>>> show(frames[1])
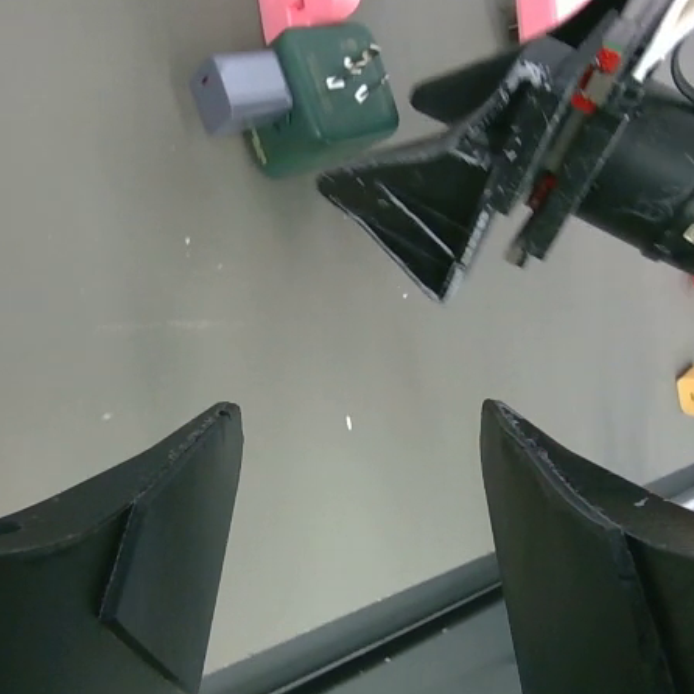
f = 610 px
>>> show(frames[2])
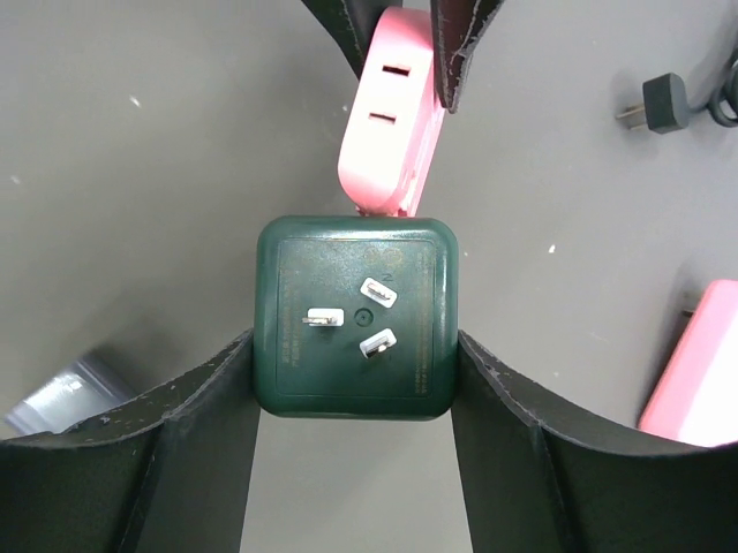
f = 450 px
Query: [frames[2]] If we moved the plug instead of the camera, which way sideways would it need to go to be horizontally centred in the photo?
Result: left
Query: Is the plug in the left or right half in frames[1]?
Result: left
